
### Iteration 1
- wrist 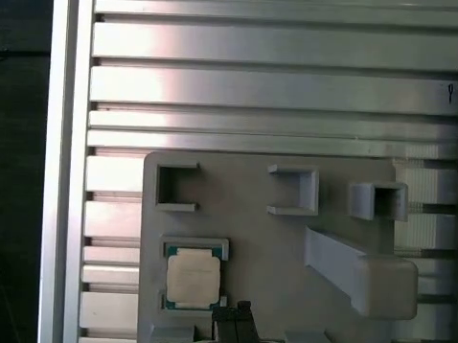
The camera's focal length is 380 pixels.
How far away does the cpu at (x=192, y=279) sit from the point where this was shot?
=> ~31.0 cm.
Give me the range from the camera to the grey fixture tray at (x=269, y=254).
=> ~32.8 cm.
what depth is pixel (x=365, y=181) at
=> ~33.5 cm.
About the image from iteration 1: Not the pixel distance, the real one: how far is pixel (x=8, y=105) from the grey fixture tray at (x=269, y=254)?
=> ~115.2 cm.
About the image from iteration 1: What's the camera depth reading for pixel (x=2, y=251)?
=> ~114.3 cm.

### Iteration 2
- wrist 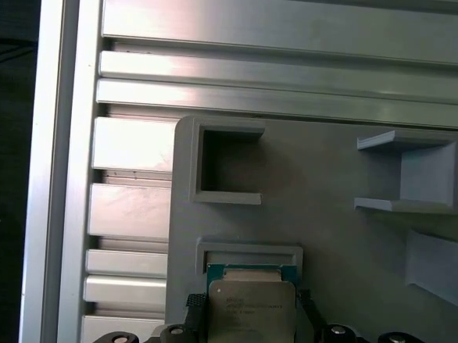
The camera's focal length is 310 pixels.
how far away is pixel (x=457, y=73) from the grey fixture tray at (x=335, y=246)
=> ~13.4 cm.
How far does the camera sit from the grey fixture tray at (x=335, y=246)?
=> ~18.2 cm.
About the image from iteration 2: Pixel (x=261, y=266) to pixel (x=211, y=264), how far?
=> ~2.7 cm.

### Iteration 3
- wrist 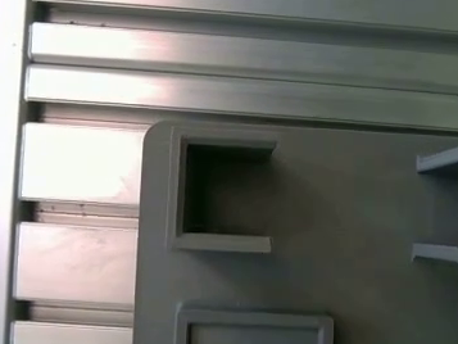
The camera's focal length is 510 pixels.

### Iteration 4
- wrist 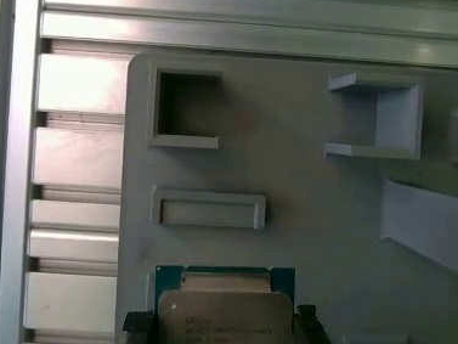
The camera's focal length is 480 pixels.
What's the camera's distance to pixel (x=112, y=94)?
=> ~25.7 cm.
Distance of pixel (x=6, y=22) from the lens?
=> ~25.0 cm.
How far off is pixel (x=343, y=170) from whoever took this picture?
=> ~26.7 cm.

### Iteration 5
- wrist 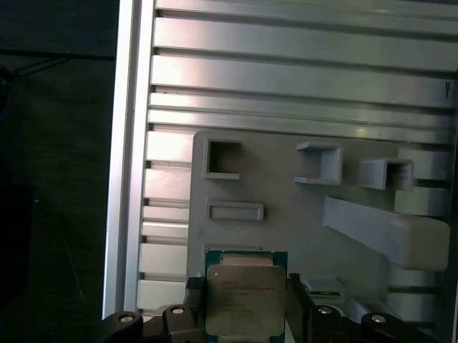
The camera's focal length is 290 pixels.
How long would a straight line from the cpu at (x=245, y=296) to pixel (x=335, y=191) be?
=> ~18.9 cm.

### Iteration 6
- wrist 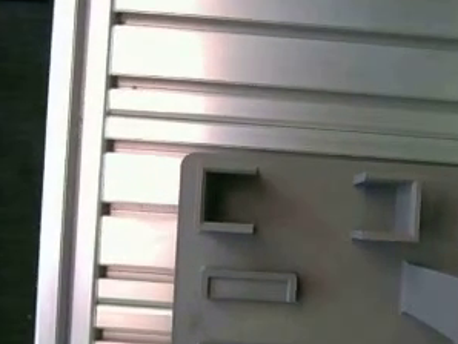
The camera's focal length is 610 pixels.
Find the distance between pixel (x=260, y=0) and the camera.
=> ~39.6 cm.
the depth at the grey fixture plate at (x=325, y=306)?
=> ~37.3 cm.
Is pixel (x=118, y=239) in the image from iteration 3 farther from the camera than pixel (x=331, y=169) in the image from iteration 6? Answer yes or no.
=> No.
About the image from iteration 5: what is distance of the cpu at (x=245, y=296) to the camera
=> ~15.0 cm.
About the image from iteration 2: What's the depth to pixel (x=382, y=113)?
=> ~19.0 cm.
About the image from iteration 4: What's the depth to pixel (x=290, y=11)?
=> ~26.3 cm.
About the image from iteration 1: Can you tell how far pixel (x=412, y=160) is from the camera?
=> ~34.5 cm.
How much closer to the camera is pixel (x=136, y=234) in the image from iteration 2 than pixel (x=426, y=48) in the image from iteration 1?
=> 16.1 cm.
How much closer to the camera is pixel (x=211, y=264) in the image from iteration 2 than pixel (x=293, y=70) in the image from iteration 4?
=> 10.1 cm.
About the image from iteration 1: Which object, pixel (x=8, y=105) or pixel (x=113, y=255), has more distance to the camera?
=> Pixel (x=8, y=105).
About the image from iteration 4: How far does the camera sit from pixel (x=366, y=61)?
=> ~26.9 cm.
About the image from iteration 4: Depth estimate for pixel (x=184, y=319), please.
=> ~15.1 cm.
